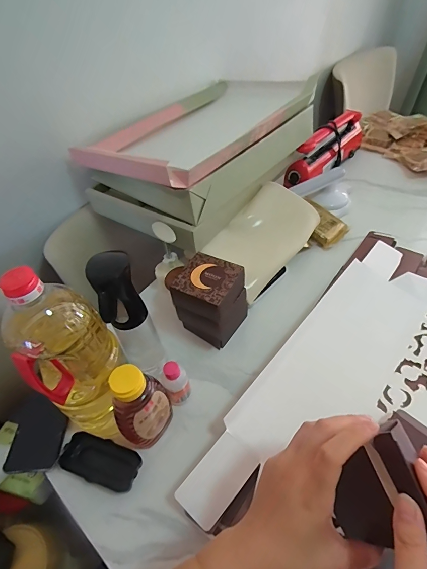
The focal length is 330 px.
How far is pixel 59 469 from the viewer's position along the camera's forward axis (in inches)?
18.37

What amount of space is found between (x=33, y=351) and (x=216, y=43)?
0.84 meters

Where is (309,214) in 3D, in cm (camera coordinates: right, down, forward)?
(19.3, -14.2, 66.9)

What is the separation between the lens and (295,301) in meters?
0.64

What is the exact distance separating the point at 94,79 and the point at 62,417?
1.811 feet

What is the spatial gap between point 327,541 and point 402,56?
6.591 ft

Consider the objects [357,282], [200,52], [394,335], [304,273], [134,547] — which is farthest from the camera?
[200,52]

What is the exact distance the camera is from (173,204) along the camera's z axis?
0.61 metres

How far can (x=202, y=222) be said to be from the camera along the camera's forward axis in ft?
1.94

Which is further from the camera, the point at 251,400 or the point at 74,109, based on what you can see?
the point at 74,109

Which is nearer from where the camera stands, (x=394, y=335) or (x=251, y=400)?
(x=251, y=400)

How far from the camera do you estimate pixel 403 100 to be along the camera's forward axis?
1.59 meters

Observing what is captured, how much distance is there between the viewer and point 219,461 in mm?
428

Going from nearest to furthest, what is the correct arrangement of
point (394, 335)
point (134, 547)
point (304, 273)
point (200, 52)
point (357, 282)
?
point (134, 547) < point (394, 335) < point (357, 282) < point (304, 273) < point (200, 52)

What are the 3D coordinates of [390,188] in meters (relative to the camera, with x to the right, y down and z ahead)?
(0.457, -0.249, 0.856)

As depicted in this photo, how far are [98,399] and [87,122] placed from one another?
0.48m

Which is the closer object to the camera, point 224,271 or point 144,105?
point 224,271

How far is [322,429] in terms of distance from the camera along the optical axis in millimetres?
288

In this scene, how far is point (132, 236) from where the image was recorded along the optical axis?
74.1 cm

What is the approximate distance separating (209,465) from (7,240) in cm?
55.1

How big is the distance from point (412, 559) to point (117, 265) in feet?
1.18

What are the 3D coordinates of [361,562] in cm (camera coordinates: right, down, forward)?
(11.9, 22.3, 26.6)

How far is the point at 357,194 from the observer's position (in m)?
0.82
